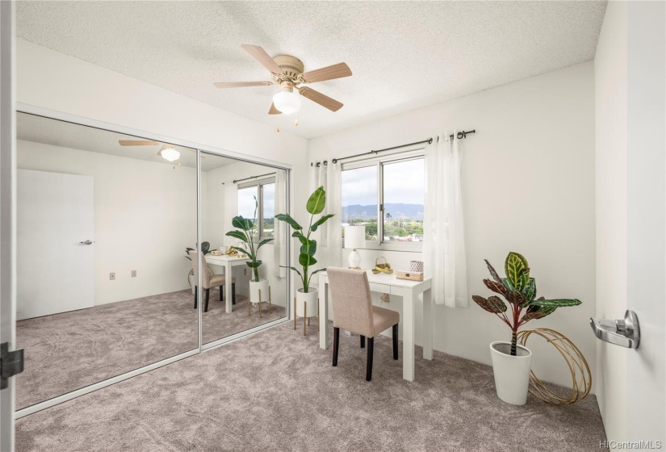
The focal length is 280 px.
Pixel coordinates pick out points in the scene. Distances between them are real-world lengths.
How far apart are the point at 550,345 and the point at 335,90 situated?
2.86 m

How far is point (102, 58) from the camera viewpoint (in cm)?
213

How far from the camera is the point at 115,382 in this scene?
7.44ft

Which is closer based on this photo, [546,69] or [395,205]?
[546,69]

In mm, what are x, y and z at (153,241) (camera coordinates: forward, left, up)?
(2672, 1711, -150)

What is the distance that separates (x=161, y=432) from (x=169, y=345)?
3.64 feet

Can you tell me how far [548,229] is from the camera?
2.30 metres

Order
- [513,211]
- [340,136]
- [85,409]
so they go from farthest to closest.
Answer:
[340,136], [513,211], [85,409]

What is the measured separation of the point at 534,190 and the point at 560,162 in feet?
0.88

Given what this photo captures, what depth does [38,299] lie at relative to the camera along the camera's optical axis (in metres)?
2.06

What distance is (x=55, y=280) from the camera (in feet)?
6.98

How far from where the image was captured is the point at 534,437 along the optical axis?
1.69m

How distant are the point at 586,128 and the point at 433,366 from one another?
2.30m

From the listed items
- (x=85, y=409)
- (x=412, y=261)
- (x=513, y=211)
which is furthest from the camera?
(x=412, y=261)

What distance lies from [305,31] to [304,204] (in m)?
2.42

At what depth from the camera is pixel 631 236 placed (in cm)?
65

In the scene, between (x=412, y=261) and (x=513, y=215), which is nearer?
(x=513, y=215)

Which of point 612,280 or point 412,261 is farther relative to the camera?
point 412,261

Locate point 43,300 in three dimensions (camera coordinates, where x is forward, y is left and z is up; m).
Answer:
(2.09, 2.16, -0.56)

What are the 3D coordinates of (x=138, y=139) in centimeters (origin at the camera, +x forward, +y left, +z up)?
(249, 173, 77)

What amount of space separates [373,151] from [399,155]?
1.03 ft

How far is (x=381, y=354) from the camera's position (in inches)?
109

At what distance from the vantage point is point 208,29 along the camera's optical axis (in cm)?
183
